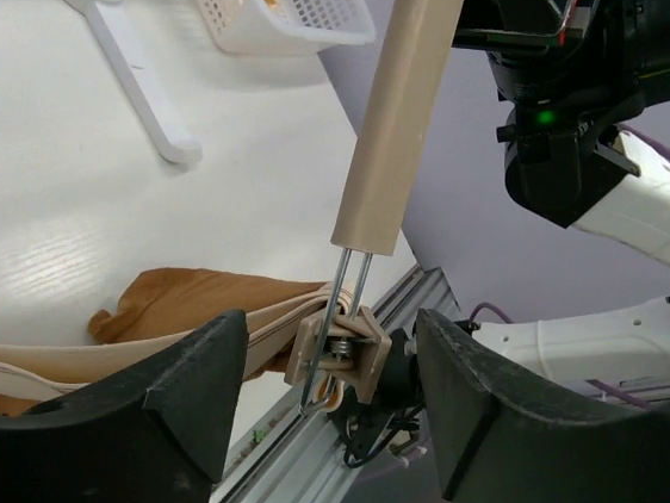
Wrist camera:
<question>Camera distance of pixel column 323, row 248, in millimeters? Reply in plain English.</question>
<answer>The estimated depth of pixel column 323, row 248 from the camera is 601mm.</answer>
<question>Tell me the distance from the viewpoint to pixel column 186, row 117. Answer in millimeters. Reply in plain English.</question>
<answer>Measured from the camera, pixel column 186, row 117 is 492mm away.</answer>
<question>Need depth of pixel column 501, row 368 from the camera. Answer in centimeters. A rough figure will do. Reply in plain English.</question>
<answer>Measured from the camera, pixel column 501, row 368 is 9cm away.</answer>
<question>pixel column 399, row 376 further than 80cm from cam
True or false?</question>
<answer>false</answer>
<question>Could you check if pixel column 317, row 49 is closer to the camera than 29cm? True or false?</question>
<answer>false</answer>
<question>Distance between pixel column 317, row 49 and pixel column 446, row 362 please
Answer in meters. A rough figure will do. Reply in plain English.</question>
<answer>The real-world distance between pixel column 317, row 49 and pixel column 446, row 362 is approximately 0.67m.</answer>
